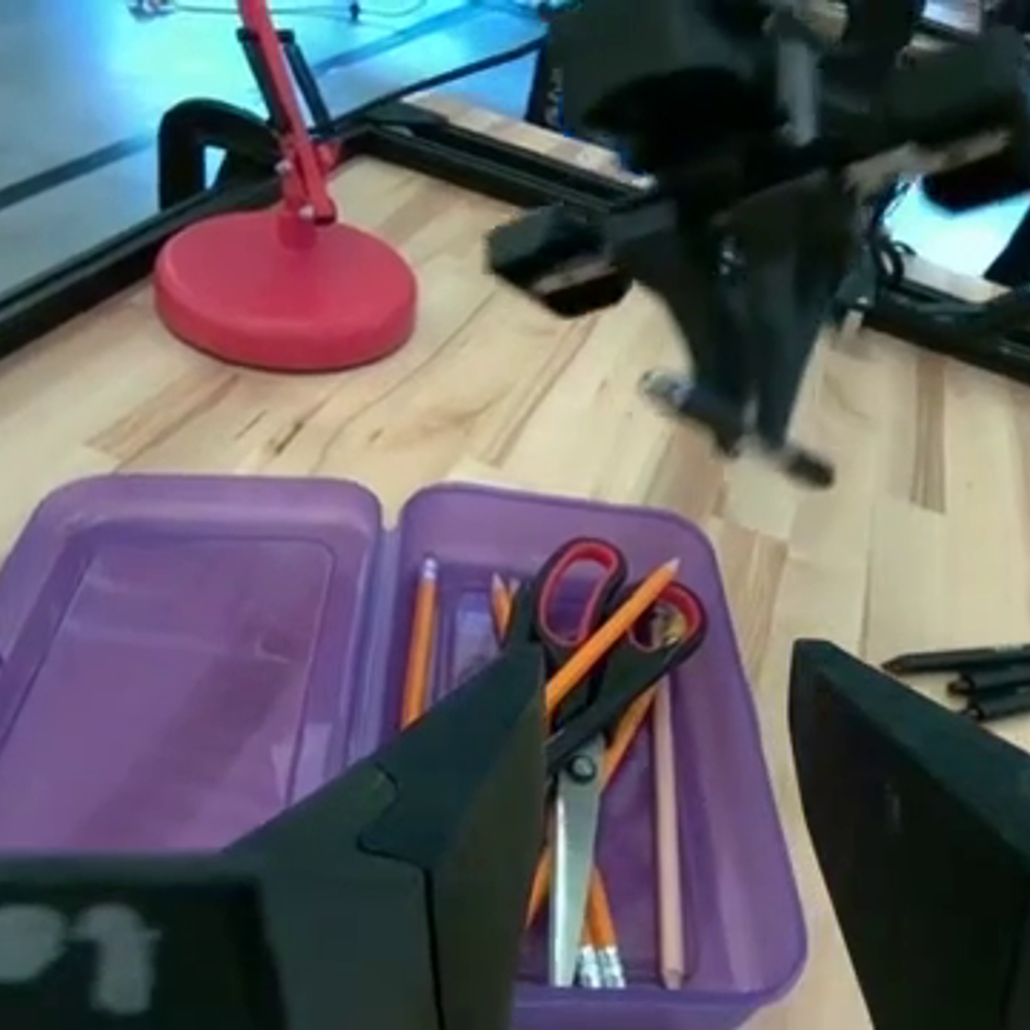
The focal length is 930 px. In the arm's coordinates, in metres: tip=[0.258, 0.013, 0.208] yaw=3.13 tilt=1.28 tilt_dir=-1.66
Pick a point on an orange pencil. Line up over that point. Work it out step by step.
Orange pencil: at (430, 570)
Spot straight below the gripper: below the picture
Gap right in the picture: about -0.035 m
Gap up in the picture: about 0.236 m
Picture right, in the arm's axes = (cos(yaw), sin(yaw)) = (cos(3.13), sin(3.13)) = (-1.000, 0.012)
Picture up, in the arm's axes = (-sin(yaw), cos(yaw)) = (-0.012, -1.000)
Move = gap right * picture right + gap up * picture up = -0.035 * (-1.000, 0.012) + 0.236 * (-0.012, -1.000) = (0.032, -0.236) m
Target = tip + move = (0.258, 0.013) + (0.032, -0.236) = (0.290, -0.223) m
Distance to move = sqrt(0.032^2 + (-0.236)^2) = 0.238 m
Lined up already (within 0.02 m)? 0.238 >= 0.02, so no
